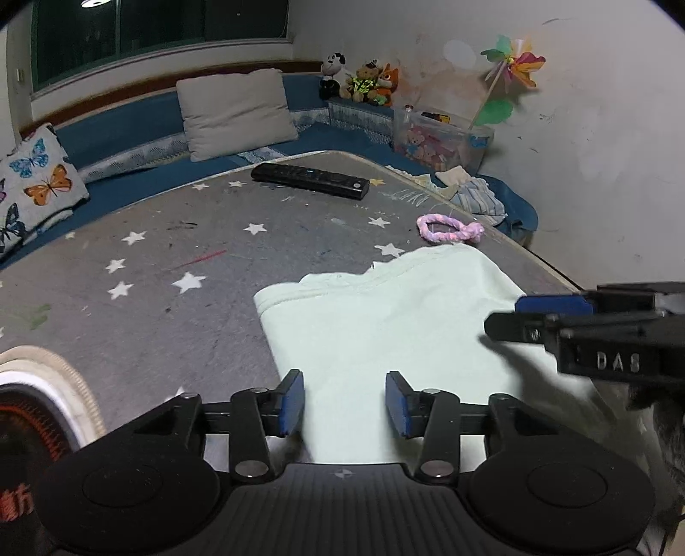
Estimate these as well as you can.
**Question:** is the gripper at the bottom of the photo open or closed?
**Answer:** open, with its fingers apart

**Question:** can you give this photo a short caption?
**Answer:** a robot gripper faces a pale cloth on a grey table with white stars, with a blue sofa behind it.

**Question:** Point (165, 156) and the grey star-patterned table at pixel (171, 256): which one is nearer to the camera? Use a full sentence.
**Answer:** Between the grey star-patterned table at pixel (171, 256) and point (165, 156), the nearer to the camera turns out to be the grey star-patterned table at pixel (171, 256).

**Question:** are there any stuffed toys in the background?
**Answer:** yes, a few in the corner

